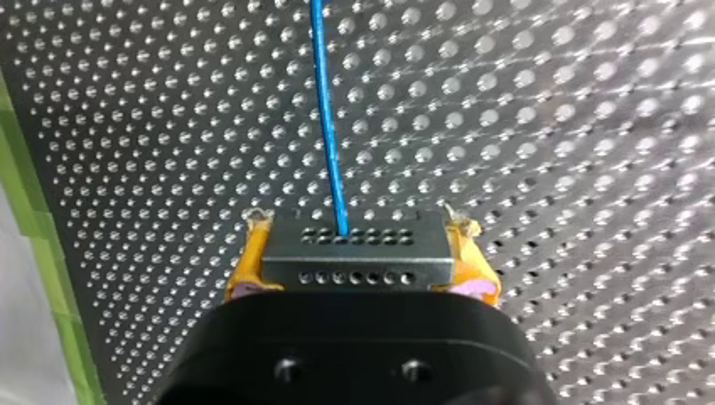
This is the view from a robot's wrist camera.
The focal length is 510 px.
Operator: Could you estimate how far the metal connector at x=353, y=252 is from the camera in cm? Roughly is fine. Number only.
Robot: 11
Operator: What's the camera's distance to the surface at x=552, y=157 in cm? Roughly is fine. Number only.
Robot: 28
Operator: what's the real distance the metal connector at x=353, y=252 to the surface at x=405, y=107
In cm, please. Roughly is fine. Number only.
Robot: 21
Operator: which is nearer, the surface at x=22, y=304 or the surface at x=405, y=107
Robot: surface at x=405, y=107
Operator: Which is further off, the surface at x=127, y=250 or the surface at x=683, y=122?
Robot: surface at x=127, y=250
Operator: Which is the far one, the surface at x=223, y=243 or the surface at x=673, y=71?
Robot: surface at x=223, y=243
